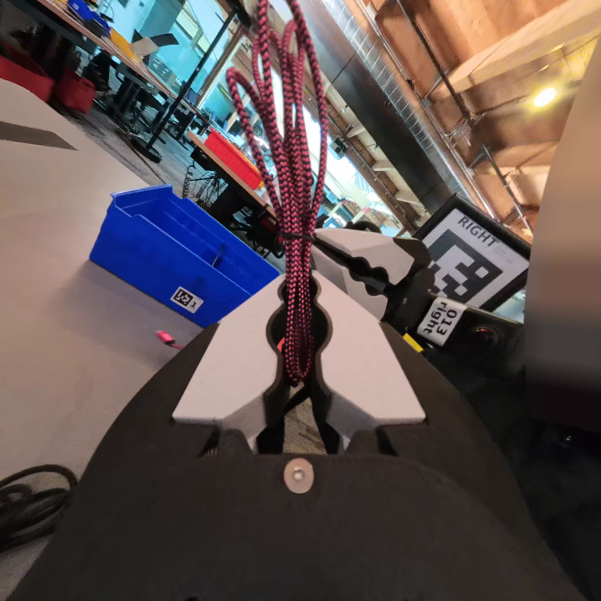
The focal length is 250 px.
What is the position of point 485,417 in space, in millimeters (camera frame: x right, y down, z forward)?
(234, 148, 319)

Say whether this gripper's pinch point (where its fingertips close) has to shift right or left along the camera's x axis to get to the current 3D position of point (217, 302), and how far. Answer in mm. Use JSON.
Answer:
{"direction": "left", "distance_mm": 129}

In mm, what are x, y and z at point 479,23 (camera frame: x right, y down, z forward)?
(1873, -2896, 2640)

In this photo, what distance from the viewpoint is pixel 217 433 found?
0.200 ft

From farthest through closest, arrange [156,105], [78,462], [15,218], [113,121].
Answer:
[156,105] > [113,121] > [15,218] > [78,462]

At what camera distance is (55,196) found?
0.386 m

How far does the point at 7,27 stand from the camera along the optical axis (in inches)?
79.61

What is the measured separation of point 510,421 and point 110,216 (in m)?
0.547

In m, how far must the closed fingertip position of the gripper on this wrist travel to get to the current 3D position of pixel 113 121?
4.534

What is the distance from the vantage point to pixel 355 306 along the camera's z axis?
4.09 inches

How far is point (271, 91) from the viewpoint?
10.4 centimetres

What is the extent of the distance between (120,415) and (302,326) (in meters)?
0.081

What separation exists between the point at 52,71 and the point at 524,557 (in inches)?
150.24

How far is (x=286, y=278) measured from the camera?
123mm

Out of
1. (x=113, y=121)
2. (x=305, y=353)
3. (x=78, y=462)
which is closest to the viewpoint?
(x=305, y=353)

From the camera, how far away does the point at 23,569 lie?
14.5 cm

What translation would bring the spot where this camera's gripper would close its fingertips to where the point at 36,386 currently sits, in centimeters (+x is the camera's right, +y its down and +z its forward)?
(-21.7, 8.6, 5.6)

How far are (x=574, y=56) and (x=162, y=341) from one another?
3848 mm

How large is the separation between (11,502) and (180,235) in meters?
0.452

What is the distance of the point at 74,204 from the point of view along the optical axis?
0.403 meters

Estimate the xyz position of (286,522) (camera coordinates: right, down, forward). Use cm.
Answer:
(-0.2, 3.8, 4.3)

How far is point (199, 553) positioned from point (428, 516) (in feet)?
0.127

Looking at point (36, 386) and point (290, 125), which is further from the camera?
point (36, 386)

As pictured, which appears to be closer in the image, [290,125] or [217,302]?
[290,125]

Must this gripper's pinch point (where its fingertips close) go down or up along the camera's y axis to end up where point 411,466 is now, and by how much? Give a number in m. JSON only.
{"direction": "down", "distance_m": 0.049}

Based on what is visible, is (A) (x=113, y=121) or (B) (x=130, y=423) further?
(A) (x=113, y=121)

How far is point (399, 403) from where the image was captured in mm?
66
